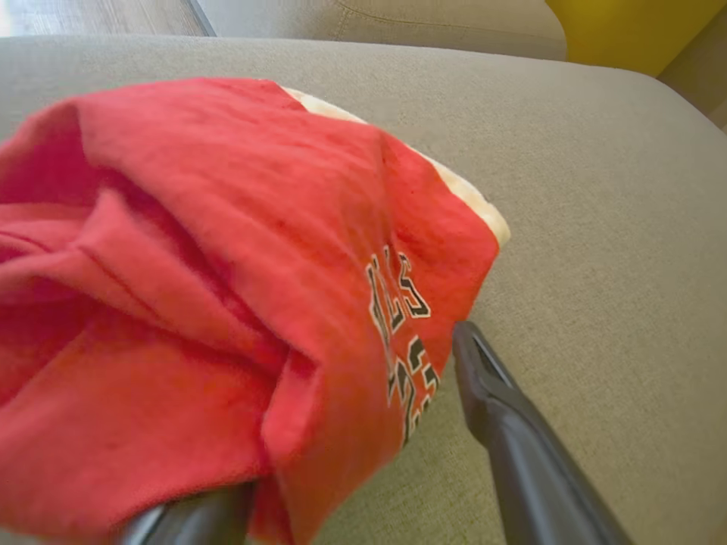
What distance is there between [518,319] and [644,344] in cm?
10.3

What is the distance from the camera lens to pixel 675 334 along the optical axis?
10.50 inches

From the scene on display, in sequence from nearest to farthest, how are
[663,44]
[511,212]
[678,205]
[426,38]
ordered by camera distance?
[511,212], [678,205], [426,38], [663,44]

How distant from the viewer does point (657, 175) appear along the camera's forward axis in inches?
16.12

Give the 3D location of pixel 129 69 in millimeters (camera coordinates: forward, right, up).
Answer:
(253, -158, 138)

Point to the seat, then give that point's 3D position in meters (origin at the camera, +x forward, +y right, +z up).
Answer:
(647,227), at (0.340, 0.265, 0.042)

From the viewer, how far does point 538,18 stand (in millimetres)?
639

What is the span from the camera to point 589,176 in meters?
0.359

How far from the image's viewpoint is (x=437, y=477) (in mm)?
169

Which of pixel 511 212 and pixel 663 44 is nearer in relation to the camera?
pixel 511 212

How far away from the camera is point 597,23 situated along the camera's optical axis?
681mm

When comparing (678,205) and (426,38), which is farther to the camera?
(426,38)

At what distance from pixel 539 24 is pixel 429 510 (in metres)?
0.770

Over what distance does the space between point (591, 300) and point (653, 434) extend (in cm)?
9.0

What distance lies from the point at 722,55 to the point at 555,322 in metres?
0.985

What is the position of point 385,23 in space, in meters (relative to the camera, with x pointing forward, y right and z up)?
(0.484, 0.028, 0.325)

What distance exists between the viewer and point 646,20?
0.653 meters

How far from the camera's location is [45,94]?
0.748 feet
